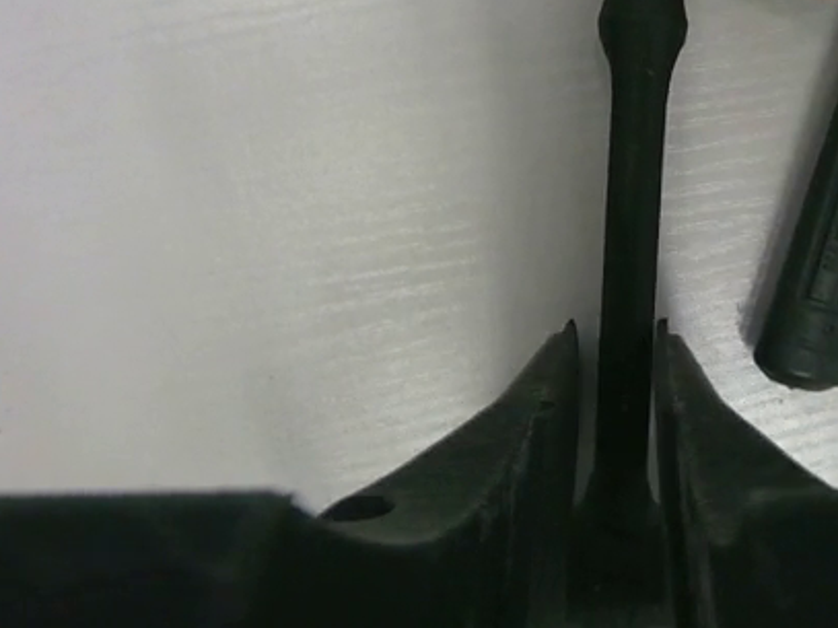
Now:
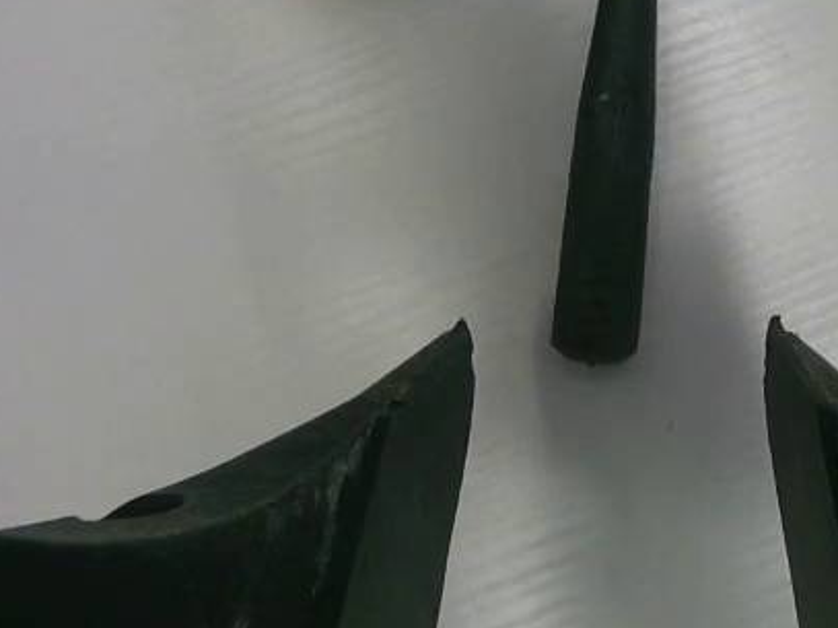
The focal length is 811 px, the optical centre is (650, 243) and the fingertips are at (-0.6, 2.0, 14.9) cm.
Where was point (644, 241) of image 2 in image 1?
out of view
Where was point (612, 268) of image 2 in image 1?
out of view
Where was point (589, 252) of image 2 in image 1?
[829, 269]
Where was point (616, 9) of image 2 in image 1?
out of view
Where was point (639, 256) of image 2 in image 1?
out of view
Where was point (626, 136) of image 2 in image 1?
out of view
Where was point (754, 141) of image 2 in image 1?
out of view
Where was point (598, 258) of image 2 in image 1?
[837, 278]
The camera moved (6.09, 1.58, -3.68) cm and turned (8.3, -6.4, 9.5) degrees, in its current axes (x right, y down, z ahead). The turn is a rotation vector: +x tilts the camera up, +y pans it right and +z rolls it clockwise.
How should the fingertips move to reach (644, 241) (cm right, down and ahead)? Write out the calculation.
Same point in image 1: out of view, so can't triangulate
Estimated depth ≈ 17.5 cm
Right of the camera = (x - centre x) * depth / focal length = (644 - 650) * 17.5 / 811 = -0.1 cm
Down from the camera = (y - centre y) * depth / focal length = (241 - 243) * 17.5 / 811 = 0.0 cm
Offset = (right, down, depth) - fingertips = (-0.1, 0.0, 17.5) - (-0.6, 2.0, 14.9) = (0.5, -2.0, 2.6) cm
Between the fingers? no
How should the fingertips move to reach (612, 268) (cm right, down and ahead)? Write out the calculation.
Same point in image 1: out of view, so can't triangulate
Estimated depth ≈ 17.1 cm
Right of the camera = (x - centre x) * depth / focal length = (612 - 650) * 17.1 / 811 = -0.8 cm
Down from the camera = (y - centre y) * depth / focal length = (268 - 243) * 17.1 / 811 = 0.5 cm
Offset = (right, down, depth) - fingertips = (-0.8, 0.5, 17.1) - (-0.6, 2.0, 14.9) = (-0.2, -1.5, 2.2) cm
Between the fingers? no
